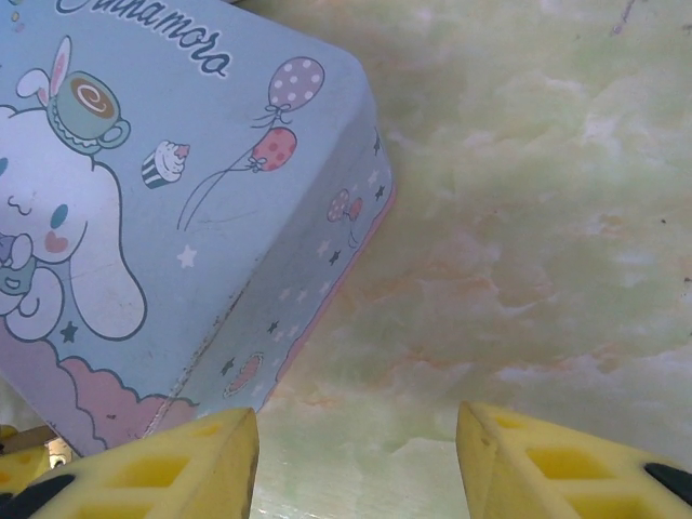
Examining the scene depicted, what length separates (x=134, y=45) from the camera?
0.443 feet

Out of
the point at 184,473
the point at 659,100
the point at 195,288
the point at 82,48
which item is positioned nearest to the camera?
the point at 184,473

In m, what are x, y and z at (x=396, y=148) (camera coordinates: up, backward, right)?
(0.049, -0.186, 0.021)

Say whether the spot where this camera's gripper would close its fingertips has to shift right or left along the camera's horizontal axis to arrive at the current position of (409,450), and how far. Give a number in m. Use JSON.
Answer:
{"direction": "right", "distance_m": 0.021}

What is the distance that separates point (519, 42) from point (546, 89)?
26 mm

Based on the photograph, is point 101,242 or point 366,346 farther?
point 366,346

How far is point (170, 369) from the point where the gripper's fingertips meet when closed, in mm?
50

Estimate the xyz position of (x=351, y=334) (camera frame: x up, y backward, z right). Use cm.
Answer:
(-3.1, -17.3, 0.1)

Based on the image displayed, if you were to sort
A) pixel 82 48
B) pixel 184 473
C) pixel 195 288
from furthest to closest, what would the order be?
pixel 82 48 > pixel 195 288 > pixel 184 473

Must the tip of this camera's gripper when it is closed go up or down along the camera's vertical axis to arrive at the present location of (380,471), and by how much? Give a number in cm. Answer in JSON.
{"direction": "down", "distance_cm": 4.4}

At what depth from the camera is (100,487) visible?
61 mm

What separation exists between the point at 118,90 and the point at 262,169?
6.2 centimetres

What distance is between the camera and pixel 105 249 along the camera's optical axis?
0.121 m

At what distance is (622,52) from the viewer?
0.171 meters

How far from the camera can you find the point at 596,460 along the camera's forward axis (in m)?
0.066

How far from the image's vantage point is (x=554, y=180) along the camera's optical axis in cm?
16.7

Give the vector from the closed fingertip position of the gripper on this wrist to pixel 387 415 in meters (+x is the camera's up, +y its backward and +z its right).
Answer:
(-0.024, -0.070, 0.013)

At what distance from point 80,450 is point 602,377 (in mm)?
164

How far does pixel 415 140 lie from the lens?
0.607ft

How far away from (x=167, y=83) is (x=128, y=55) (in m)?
0.021

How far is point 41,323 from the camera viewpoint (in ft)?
0.395

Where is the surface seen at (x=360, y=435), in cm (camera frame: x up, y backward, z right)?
(-6.8, -16.3, 0.4)

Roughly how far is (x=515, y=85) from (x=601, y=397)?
12.8 centimetres

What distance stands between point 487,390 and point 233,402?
0.091 metres

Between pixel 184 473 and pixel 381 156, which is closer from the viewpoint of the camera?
pixel 184 473

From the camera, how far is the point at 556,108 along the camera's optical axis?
6.79 inches

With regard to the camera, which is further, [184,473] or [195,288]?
[195,288]
